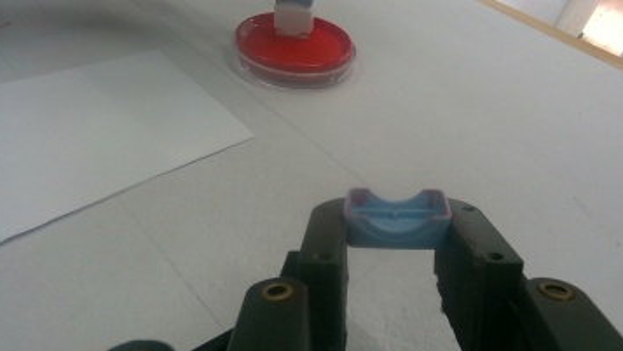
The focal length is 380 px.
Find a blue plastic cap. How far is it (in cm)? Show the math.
Position in the image: (391, 224)
Opposite edges: (344, 219), (451, 219)
Span in pixels = 451 - 344 = 107 px
Physical span ~ 2.2 cm
Depth = focal length * physical span / span in pixels = 380 * 2.2 / 107 = 7.8 cm
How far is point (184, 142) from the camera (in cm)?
18.6
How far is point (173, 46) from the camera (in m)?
0.243
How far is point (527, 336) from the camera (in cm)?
6.0
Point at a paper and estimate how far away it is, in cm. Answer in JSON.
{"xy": [103, 124], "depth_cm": 18.5}
